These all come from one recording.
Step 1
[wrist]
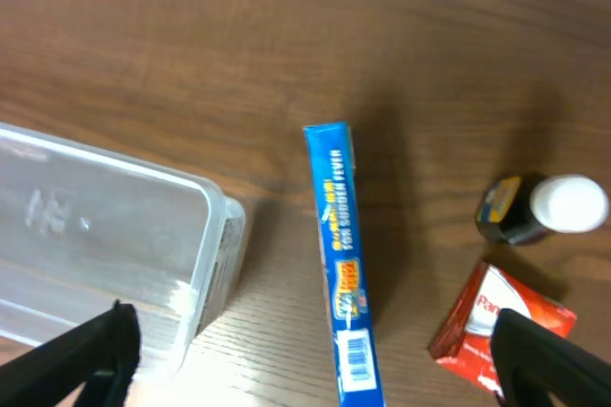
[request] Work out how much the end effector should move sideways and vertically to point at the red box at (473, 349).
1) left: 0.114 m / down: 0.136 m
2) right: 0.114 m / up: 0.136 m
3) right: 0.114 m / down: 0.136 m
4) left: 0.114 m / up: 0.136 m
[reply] 3
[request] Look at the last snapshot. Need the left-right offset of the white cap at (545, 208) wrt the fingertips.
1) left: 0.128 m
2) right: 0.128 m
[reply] 2
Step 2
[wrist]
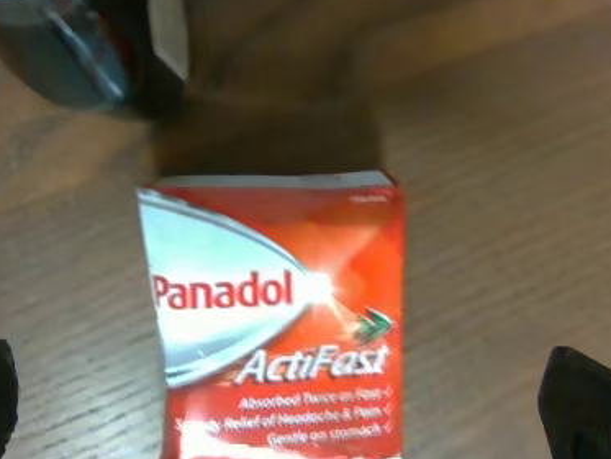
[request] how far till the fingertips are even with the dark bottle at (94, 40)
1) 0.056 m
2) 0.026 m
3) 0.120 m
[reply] 2
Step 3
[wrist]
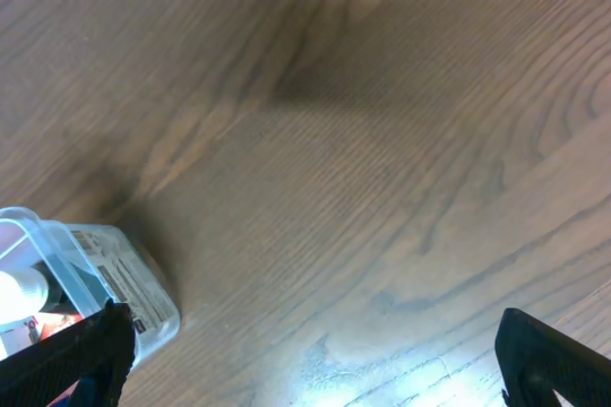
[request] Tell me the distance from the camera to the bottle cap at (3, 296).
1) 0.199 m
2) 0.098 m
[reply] 1
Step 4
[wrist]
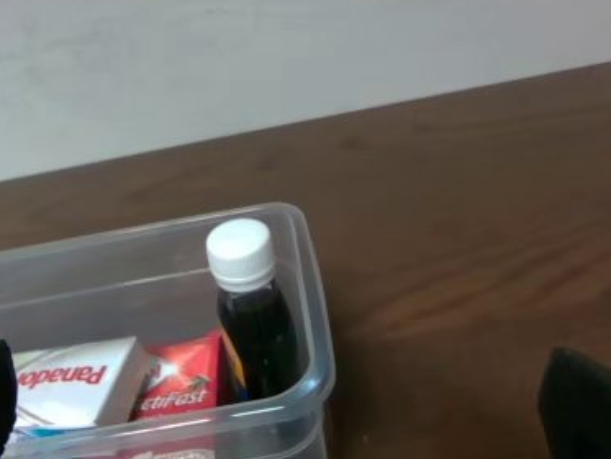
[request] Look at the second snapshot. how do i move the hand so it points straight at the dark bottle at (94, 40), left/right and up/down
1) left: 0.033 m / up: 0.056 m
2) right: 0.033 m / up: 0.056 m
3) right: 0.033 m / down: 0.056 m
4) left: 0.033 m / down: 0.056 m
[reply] 1
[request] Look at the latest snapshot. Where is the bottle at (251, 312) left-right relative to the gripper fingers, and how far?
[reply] left: 0.011 m
